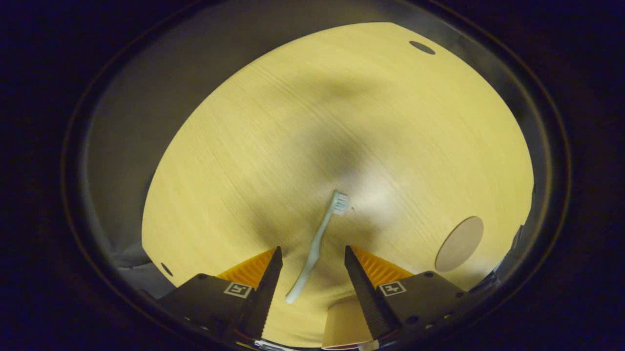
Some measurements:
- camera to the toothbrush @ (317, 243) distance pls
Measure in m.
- 0.139 m
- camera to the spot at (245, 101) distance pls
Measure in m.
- 0.153 m
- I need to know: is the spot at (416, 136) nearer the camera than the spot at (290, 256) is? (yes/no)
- yes
